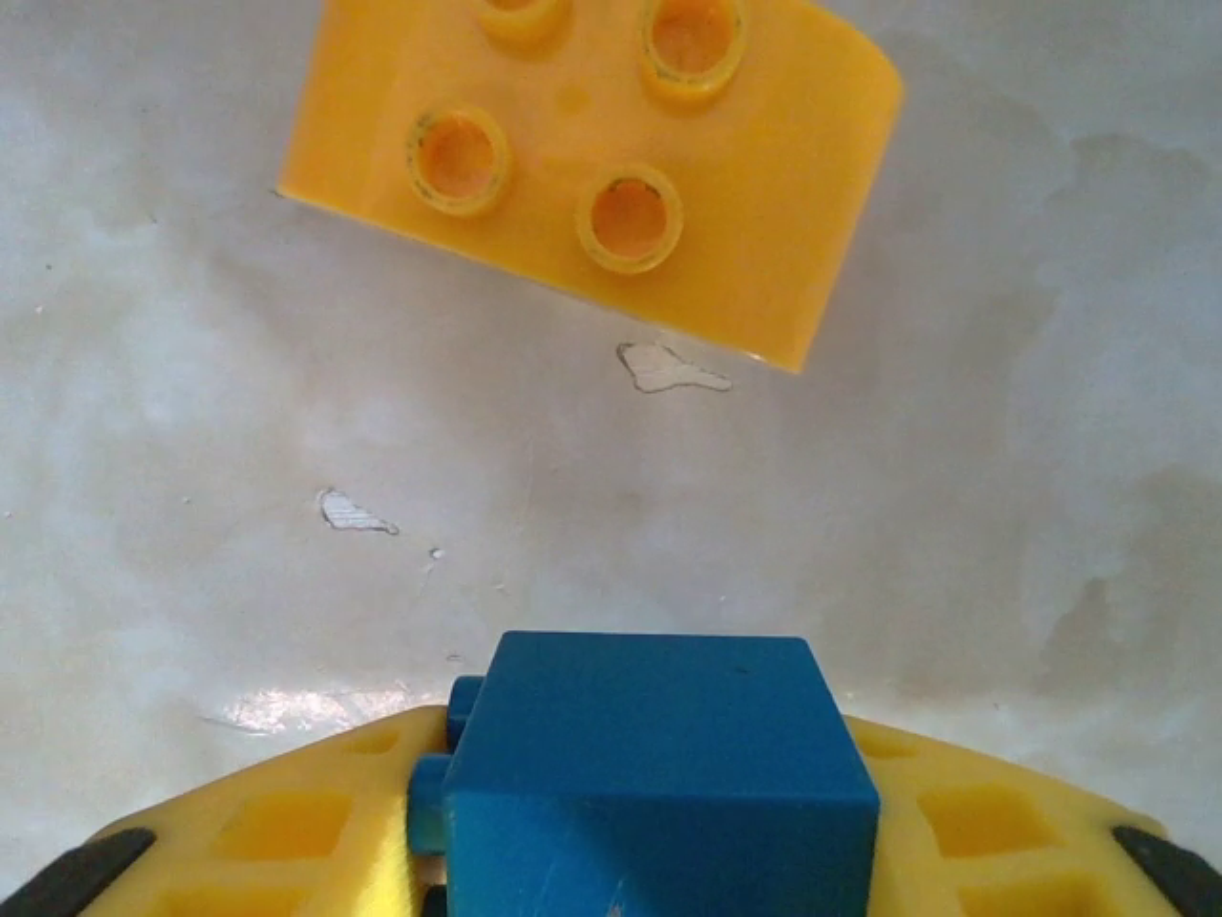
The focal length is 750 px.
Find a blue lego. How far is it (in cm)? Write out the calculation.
Pixel: (634, 774)
Opposite edges: (413, 774), (867, 774)
Size in the image = 867 - 413 = 454 px
True size: about 4.3 cm
Depth = focal length * true size / size in the image = 750 * 4.3 / 454 = 7.1 cm
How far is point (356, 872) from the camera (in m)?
0.06
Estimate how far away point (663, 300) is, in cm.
7.1
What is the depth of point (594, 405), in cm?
11.1
